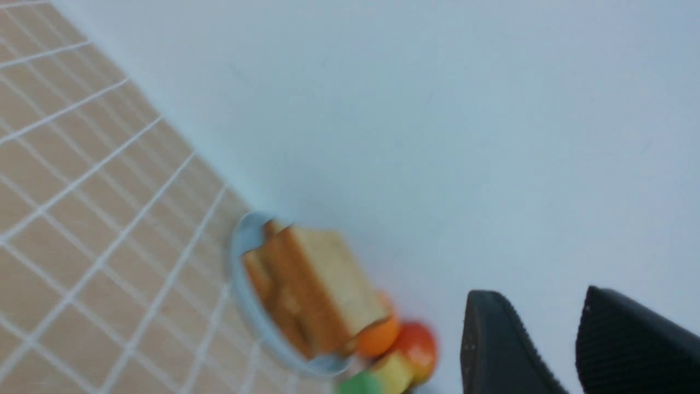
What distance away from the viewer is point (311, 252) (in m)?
0.452

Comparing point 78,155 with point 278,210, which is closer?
point 78,155

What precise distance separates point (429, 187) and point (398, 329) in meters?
0.172

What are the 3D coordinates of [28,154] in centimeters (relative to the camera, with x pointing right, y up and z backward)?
(-20.6, 3.1, -31.4)

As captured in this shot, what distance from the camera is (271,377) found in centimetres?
39.5

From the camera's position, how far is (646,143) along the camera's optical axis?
546mm

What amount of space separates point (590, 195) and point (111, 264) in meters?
0.503

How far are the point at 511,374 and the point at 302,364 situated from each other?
386mm

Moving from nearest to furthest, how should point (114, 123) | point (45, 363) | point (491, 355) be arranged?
point (491, 355), point (45, 363), point (114, 123)

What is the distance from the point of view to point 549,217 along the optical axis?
58.9cm

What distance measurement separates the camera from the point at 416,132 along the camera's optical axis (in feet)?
1.792

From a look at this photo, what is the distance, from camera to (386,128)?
0.544 m

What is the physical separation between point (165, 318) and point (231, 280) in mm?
102

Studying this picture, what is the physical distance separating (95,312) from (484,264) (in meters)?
0.458

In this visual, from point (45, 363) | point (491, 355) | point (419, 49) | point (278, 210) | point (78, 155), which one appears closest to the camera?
point (491, 355)

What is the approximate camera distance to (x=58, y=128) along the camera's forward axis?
357 mm

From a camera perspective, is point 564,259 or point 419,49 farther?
point 564,259

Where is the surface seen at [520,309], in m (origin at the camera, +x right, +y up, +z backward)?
(0.218, -0.138, -0.644)

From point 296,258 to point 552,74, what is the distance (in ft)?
1.072

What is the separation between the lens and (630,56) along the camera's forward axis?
50.8 centimetres

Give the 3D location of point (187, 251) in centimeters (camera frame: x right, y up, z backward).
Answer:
(-13.4, -3.9, -39.9)

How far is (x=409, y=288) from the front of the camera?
63.2 cm

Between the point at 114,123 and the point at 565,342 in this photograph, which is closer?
the point at 114,123
